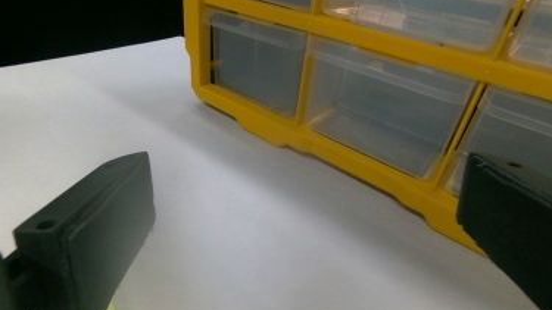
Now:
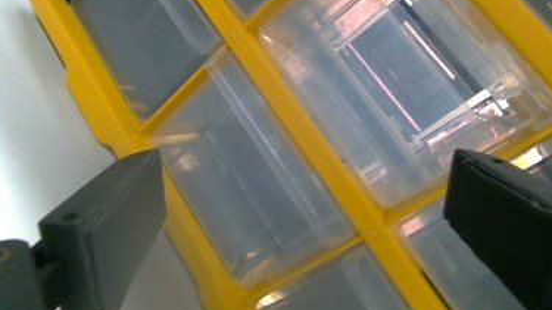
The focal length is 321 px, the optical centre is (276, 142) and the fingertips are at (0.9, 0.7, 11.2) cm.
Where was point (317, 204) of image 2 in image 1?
[433, 83]
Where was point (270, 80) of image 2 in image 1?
[354, 33]
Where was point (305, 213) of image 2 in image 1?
[429, 94]
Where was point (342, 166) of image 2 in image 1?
[442, 49]
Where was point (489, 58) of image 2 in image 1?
out of view
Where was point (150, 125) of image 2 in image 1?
[299, 116]
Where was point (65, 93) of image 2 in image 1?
[244, 132]
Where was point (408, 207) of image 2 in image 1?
[503, 35]
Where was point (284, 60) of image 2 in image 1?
[356, 15]
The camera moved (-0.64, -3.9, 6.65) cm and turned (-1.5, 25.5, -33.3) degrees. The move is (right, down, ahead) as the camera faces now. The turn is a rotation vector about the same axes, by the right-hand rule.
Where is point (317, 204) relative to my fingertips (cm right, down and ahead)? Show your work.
In image 1: (433, 83)
Lens distortion: small
With the camera's turn undone = (433, 83) rotated by (1.5, -25.5, 33.3) degrees = (294, 129)
Parallax in y = 129 − 204 = -75 px
Pixels from centre = 129 − 142 = -13 px
Depth = (focal length × move down − pixels from centre × move ahead) ÷ parallax = (321 × (-3.9) − (-13) × 6.65) ÷ (-75) = (-1251.9 − (-86.45)) ÷ (-75) = -1165.45 ÷ (-75) = 15.5 cm
Right of the camera = (x − centre x) × depth ÷ focal length = (317 − 276) × 15.5 ÷ 321 = 2.0 cm
Down from the camera = (y − centre y) × depth ÷ focal length = (204 − 142) × 15.5 ÷ 321 = 3.0 cm
Offset = (right, down, depth) − fingertips = (2.0, 3.0, 15.5) − (0.9, 0.7, 11.2) = (1.1, 2.3, 4.3) cm
If I closed now, would that point be between the fingertips? no
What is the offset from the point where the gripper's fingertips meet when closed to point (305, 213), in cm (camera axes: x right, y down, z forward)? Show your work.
In image 1: (429, 94)
Lens distortion: small
With the camera's turn undone = (429, 94) rotated by (1.5, -25.5, 33.3) degrees = (286, 135)
Parallax in y = 135 − 213 = -78 px
Pixels from centre = 135 − 142 = -7 px
Depth = (focal length × move down − pixels from centre × move ahead) ÷ parallax = (321 × (-3.9) − (-7) × 6.65) ÷ (-78) = (-1251.9 − (-46.55)) ÷ (-78) = -1205.35 ÷ (-78) = 15.5 cm
Right of the camera = (x − centre x) × depth ÷ focal length = (305 − 276) × 15.5 ÷ 321 = 1.4 cm
Down from the camera = (y − centre y) × depth ÷ focal length = (213 − 142) × 15.5 ÷ 321 = 3.4 cm
Offset = (right, down, depth) − fingertips = (1.4, 3.4, 15.5) − (0.9, 0.7, 11.2) = (0.5, 2.7, 4.3) cm
If I closed now, would that point be between the fingertips? no
